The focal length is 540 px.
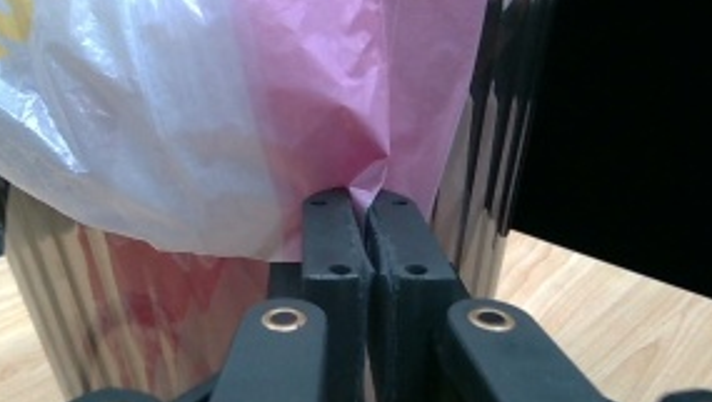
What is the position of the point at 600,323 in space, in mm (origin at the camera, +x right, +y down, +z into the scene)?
(176, 89, 412)

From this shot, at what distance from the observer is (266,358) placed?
63 millimetres

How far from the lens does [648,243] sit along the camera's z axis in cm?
96.6

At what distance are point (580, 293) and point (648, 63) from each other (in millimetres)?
614

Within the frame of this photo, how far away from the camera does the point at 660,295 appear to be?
1.456ft

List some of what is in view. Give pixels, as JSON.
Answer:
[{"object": "pink film", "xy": [321, 93]}, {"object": "bin wall", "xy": [83, 290]}]

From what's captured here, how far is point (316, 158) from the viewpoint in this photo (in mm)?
111

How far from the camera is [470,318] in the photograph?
0.075 m

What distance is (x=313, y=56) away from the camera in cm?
9.6

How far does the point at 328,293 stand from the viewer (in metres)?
0.079

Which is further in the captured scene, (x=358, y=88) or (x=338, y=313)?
(x=358, y=88)

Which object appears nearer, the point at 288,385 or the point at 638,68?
the point at 288,385

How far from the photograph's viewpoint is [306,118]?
10.3 centimetres

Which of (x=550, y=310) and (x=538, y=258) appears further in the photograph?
(x=538, y=258)

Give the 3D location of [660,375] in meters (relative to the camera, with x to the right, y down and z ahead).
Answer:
(0.193, 0.112, 0.363)

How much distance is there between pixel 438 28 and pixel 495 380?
6.5 cm

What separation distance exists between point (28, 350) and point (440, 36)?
389mm
